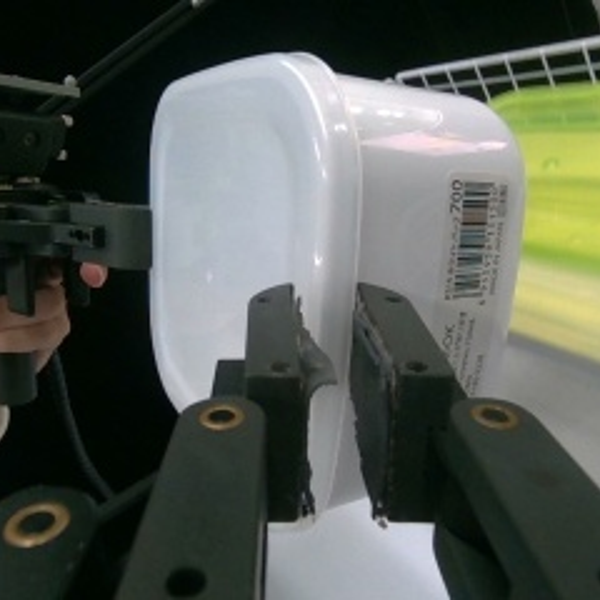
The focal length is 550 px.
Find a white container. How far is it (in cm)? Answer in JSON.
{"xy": [333, 176], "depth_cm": 10.4}
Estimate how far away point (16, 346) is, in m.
0.284
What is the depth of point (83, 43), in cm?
102.8
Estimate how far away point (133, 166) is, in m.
1.119
